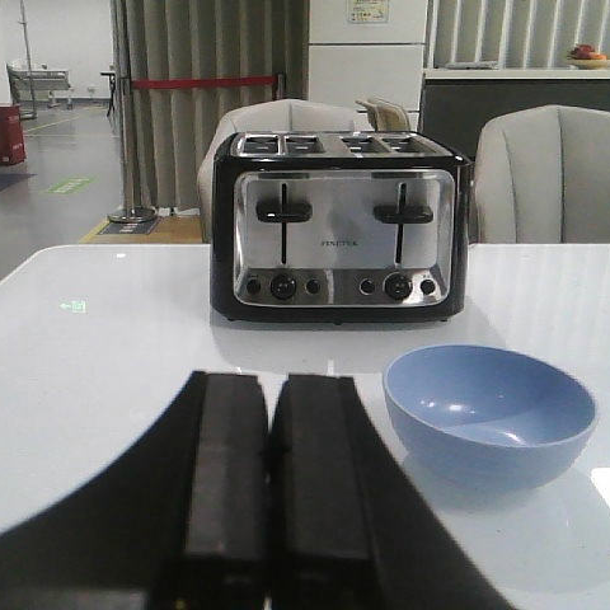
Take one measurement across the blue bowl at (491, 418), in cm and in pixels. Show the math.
True size ~ 12.3 cm
Opposite edges: (390, 417), (595, 417)
Size in the image = 595 - 390 = 205 px
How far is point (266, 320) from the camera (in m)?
0.64
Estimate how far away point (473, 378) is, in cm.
47.4
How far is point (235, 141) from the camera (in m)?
0.71
